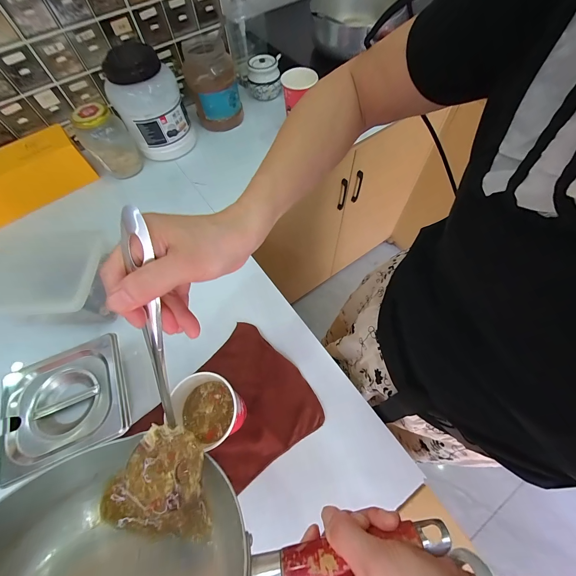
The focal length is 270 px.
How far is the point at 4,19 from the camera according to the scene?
19.23 inches

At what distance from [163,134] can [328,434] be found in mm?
744

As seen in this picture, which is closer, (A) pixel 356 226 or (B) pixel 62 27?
(B) pixel 62 27

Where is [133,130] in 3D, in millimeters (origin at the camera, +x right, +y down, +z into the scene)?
(-367, -374, 631)

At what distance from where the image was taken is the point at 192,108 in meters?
0.79

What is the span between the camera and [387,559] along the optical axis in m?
0.18

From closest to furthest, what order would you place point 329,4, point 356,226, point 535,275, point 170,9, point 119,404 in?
point 535,275
point 119,404
point 170,9
point 329,4
point 356,226

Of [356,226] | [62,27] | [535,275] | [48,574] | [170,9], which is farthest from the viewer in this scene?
[356,226]

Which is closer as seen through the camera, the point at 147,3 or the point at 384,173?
the point at 147,3

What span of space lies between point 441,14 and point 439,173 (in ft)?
1.91

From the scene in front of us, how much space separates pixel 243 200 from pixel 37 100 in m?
0.74

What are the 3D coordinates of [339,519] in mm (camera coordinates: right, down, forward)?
(42, 187, 214)

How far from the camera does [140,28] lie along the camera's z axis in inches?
23.61

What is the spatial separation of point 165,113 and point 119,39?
178 millimetres

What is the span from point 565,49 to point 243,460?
1.692 ft

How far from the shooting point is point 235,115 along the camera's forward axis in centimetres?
73.8

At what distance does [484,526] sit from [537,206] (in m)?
1.34

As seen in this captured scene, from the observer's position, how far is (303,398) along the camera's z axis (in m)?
0.45

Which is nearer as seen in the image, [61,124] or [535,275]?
[535,275]

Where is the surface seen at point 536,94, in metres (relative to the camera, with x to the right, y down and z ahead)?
(0.149, -0.116, 0.159)

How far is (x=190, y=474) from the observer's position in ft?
0.84

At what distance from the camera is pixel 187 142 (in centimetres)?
68.4

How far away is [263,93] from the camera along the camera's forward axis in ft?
2.53
